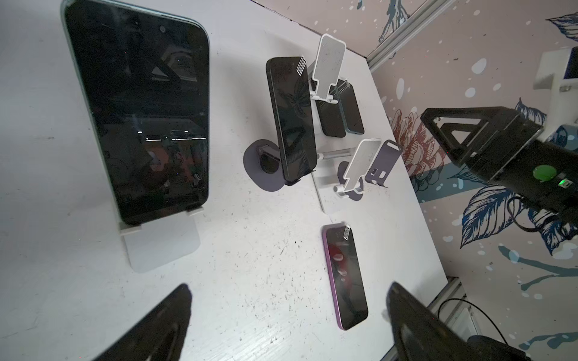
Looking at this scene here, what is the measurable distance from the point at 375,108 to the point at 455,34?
0.887 feet

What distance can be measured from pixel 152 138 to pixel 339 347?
0.36 m

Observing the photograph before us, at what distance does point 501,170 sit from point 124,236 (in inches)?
15.93

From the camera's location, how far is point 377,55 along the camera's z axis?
2.431 ft

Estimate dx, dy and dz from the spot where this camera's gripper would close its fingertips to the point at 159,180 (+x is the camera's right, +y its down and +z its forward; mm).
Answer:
(-103, -48, 70)

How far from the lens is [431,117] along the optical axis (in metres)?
0.26

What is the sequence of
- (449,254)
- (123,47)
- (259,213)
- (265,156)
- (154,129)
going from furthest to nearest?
(449,254)
(265,156)
(259,213)
(154,129)
(123,47)

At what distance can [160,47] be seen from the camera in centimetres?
12.3

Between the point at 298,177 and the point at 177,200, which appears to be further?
the point at 298,177

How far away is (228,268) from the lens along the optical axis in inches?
10.07

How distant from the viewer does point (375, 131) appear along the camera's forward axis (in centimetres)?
58.8

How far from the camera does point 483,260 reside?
1.806 feet

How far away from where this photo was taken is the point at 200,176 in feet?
0.61

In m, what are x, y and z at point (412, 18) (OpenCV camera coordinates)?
(0.392, -0.463, 0.639)

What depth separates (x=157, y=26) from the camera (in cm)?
11.8

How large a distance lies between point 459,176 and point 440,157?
0.07m

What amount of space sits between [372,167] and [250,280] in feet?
0.91

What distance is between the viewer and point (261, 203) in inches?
12.22

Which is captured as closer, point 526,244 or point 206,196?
point 206,196

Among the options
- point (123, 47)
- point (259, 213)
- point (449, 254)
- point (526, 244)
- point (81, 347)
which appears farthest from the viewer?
point (449, 254)

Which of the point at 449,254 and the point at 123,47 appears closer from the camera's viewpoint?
the point at 123,47

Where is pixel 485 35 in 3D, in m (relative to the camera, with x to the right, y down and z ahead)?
(0.509, -0.339, 0.522)

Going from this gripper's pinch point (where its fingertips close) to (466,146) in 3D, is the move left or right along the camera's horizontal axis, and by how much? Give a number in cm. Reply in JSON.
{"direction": "right", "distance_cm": 19.6}

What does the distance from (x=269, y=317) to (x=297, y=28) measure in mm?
597

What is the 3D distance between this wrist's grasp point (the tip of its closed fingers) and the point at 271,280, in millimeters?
207

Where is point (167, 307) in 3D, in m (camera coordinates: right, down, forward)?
(-0.046, 0.047, 0.077)

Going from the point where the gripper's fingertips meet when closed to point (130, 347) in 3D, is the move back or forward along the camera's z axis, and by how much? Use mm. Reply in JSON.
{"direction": "back", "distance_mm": 33}
